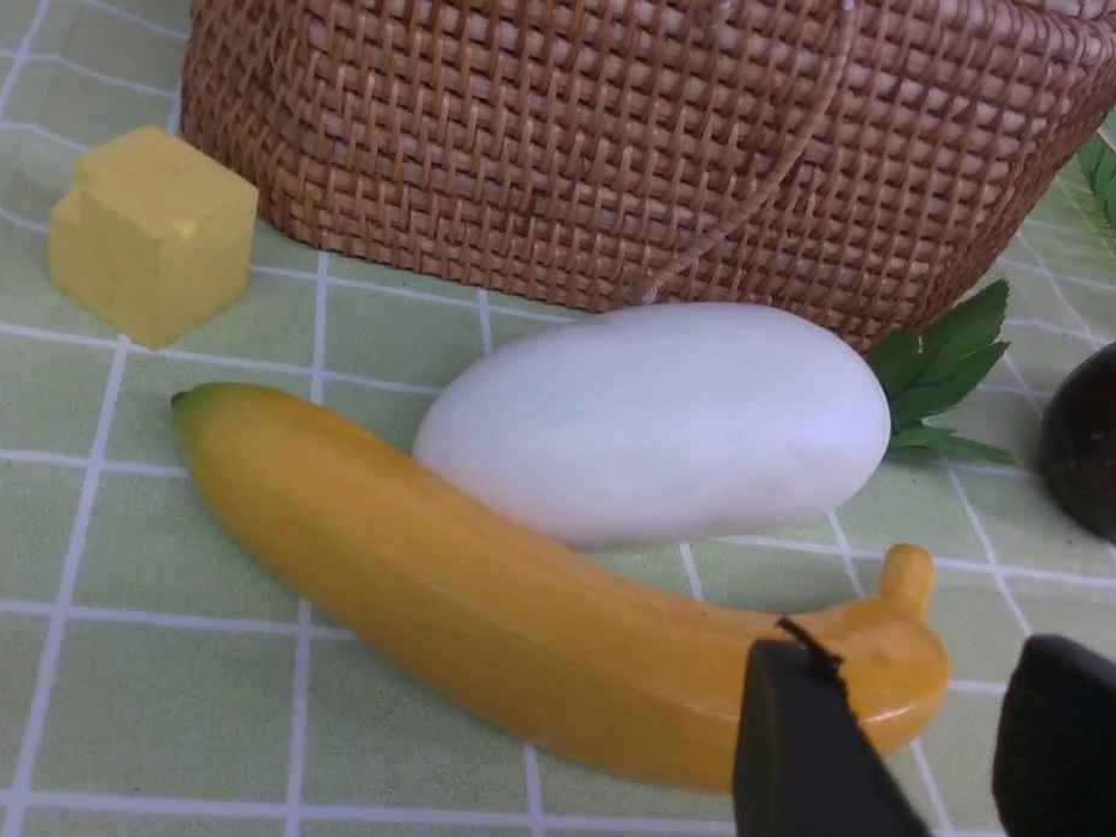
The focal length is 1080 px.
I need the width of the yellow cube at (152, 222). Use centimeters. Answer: 5.3 cm, roughly.
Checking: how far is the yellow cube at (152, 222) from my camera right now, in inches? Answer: Close to 10.2 in.
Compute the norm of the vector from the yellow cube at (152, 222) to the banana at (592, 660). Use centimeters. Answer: roughly 14.8 cm
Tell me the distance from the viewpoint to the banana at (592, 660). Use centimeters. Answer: Estimated at 20.9 cm.
